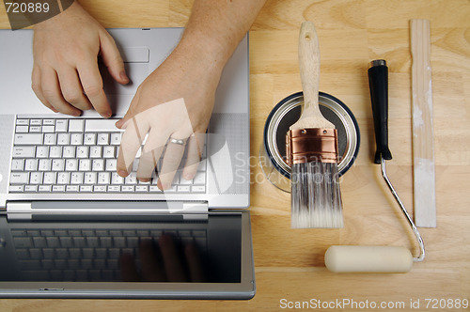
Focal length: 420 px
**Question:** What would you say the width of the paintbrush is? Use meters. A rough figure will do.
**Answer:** 0.06 m.

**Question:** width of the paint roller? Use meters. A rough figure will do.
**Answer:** 0.11 m.

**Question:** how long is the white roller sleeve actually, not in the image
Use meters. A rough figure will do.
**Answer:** 0.12 m.

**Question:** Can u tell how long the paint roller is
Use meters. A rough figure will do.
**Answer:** 0.28 m.

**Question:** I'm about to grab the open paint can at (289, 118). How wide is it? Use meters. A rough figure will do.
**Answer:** 0.13 m.

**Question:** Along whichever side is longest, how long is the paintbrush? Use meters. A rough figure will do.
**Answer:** 0.25 m.

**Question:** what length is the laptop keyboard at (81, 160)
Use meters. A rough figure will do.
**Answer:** 0.26 m.

